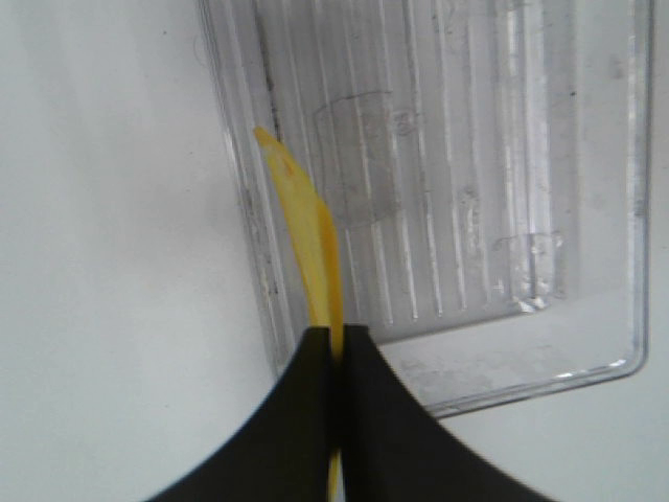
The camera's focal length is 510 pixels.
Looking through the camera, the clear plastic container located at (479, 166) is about 21.5 centimetres away.
